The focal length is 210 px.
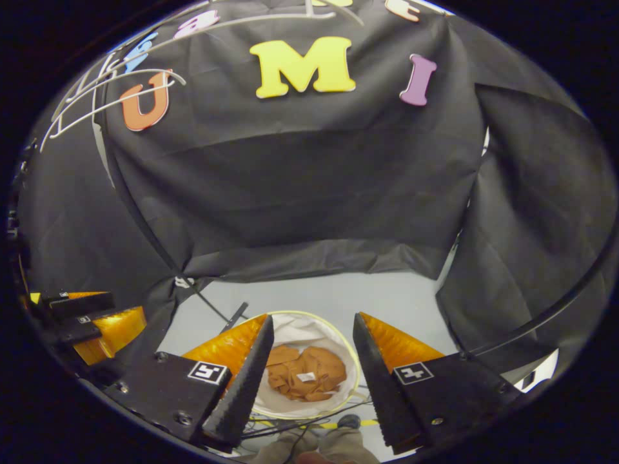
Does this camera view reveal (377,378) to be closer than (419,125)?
Yes

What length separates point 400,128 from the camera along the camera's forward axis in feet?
2.137

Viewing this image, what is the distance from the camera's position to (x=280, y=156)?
70.7cm

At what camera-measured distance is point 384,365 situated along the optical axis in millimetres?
75

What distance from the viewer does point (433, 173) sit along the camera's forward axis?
771mm

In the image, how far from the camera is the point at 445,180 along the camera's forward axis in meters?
0.777

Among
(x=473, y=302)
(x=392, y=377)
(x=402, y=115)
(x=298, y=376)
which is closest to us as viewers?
(x=392, y=377)

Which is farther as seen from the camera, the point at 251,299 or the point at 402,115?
the point at 251,299

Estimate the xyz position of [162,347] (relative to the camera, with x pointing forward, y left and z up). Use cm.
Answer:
(88.0, 97.2, -83.8)

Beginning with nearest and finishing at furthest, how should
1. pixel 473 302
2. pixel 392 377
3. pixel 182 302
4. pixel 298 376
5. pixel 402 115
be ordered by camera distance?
pixel 392 377
pixel 298 376
pixel 402 115
pixel 473 302
pixel 182 302

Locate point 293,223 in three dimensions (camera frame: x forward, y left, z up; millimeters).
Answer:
(956, 73, 46)

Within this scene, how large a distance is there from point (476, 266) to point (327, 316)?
2.817 ft

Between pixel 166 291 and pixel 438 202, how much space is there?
150.5 cm

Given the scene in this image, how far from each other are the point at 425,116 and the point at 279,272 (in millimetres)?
1198

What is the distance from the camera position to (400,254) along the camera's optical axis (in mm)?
1199

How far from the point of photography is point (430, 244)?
3.468 ft

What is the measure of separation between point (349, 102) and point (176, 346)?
1.675 metres

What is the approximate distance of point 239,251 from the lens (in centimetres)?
107.3

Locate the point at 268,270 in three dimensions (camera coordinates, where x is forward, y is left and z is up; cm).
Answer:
(119.9, 24.5, -26.3)

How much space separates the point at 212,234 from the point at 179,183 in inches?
13.25

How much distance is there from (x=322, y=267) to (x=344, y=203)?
1.739ft

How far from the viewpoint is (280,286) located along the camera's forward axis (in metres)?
1.248

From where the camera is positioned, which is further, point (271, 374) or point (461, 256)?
point (461, 256)
